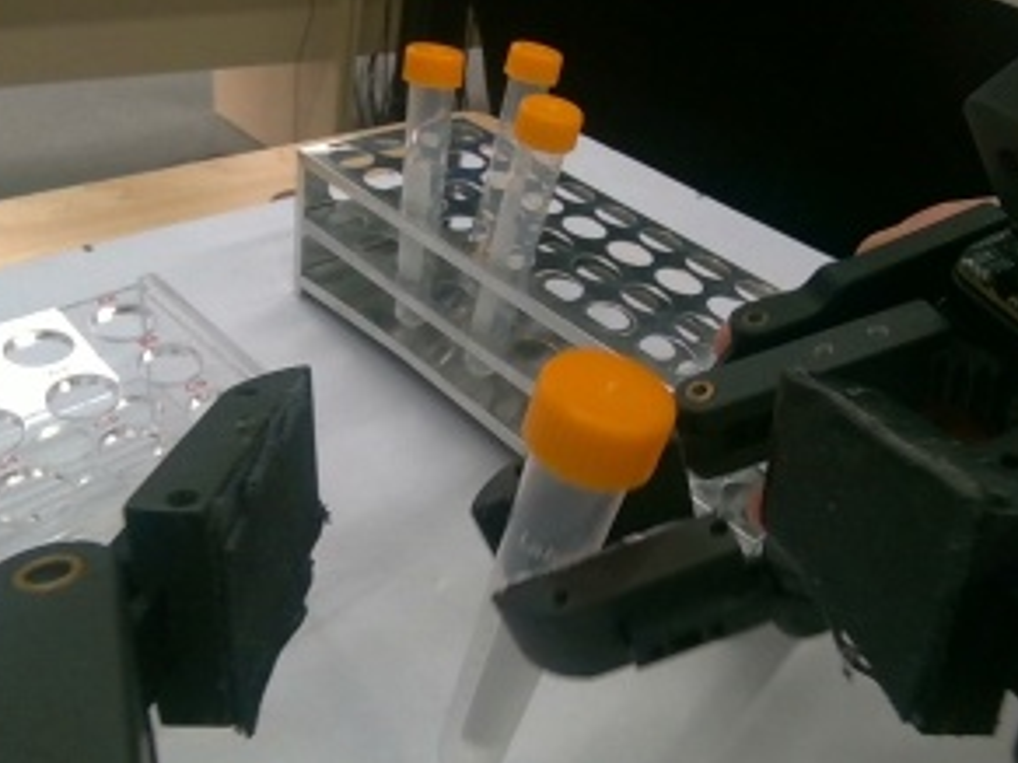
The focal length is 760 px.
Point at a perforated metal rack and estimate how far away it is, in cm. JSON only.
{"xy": [627, 292], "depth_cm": 27.7}
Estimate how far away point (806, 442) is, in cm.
8.7
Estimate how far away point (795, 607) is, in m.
0.116
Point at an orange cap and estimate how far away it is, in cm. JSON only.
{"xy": [603, 411], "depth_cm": 10.5}
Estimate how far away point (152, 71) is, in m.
1.493
